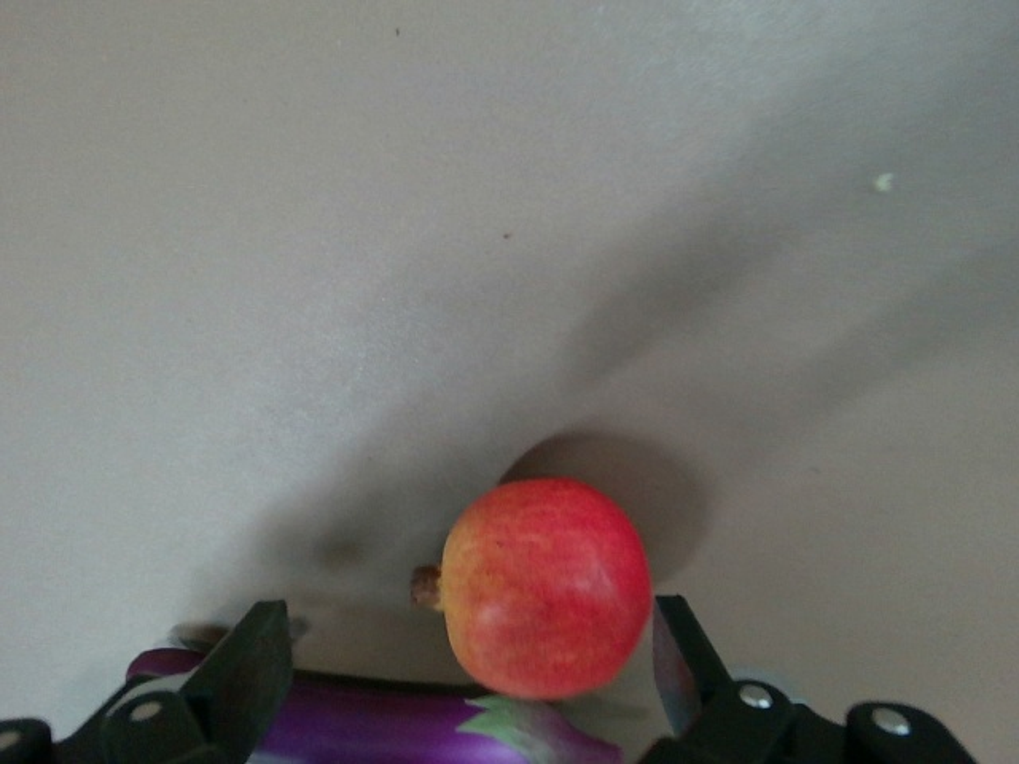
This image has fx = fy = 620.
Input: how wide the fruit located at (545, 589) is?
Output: Around 74mm.
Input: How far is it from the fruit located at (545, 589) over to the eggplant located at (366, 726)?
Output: Around 149mm.
